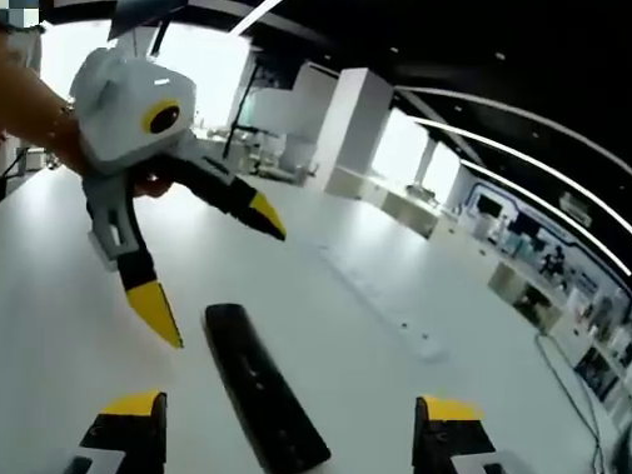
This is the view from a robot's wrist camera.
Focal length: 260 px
Question: Is point [243, 377] less than 0.2 m from the camera? Reply YES or NO.
Answer: YES.

Question: Distance of point [466, 239] from the lens (m)? No need to be exact. Tell me briefly.
Answer: 2.2 m or so.

Question: Given the remote control at pixel [263, 384] and point [402, 204], return the one closer to the camera. Answer in a sentence.
Answer: The remote control at pixel [263, 384] sits closer.

Question: Measure how much further back point [384, 165] is relative to point [512, 294]. (in m) No need to be exact. Tell me briefly.
Answer: About 1.7 m further away.

